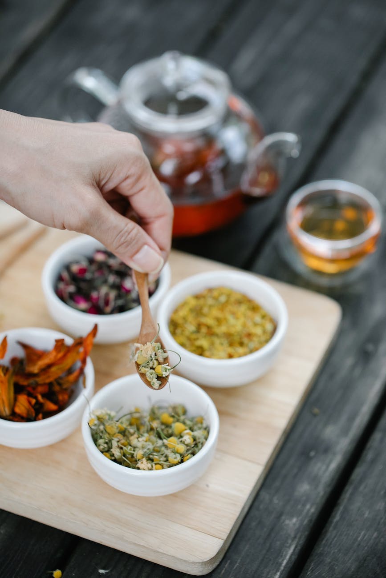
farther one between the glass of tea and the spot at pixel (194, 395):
the glass of tea
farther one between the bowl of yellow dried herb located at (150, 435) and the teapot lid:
the teapot lid
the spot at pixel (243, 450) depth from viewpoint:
68.5 centimetres
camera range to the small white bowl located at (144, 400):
68.6 centimetres
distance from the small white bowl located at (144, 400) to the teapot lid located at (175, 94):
22.7 centimetres
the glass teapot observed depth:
76.4 centimetres
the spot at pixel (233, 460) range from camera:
68.1 centimetres
